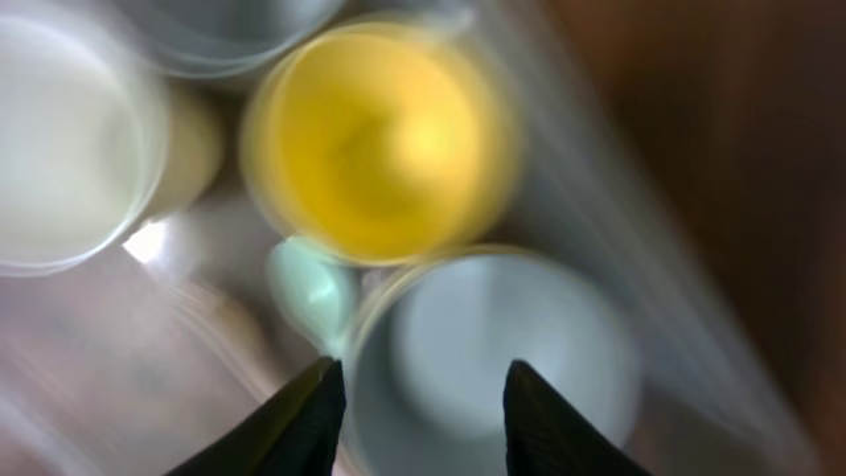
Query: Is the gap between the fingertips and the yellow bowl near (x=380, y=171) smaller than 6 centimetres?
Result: No
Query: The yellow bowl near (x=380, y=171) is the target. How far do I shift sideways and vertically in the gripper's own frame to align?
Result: Left 1.4 centimetres and up 3.1 centimetres
